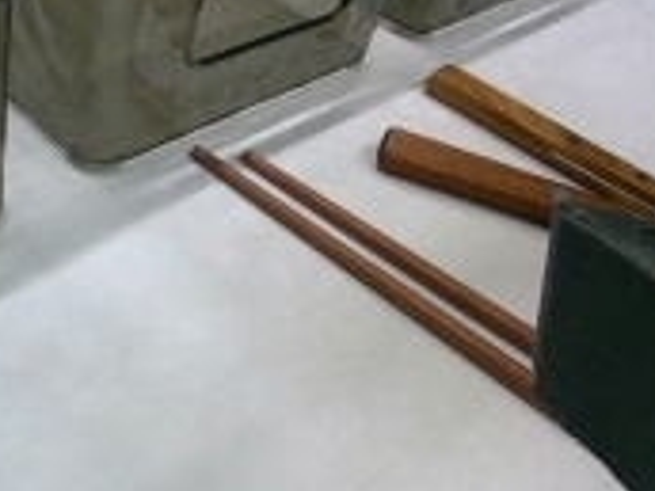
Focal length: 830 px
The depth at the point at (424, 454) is 22 cm.
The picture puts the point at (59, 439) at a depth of 19 cm.
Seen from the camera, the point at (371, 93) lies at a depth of 34 cm.
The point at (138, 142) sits 27 cm from the camera.
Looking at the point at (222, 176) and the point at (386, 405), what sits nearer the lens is the point at (386, 405).
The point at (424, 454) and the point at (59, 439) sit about 9 cm from each other.
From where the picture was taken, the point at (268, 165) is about 29 cm away.
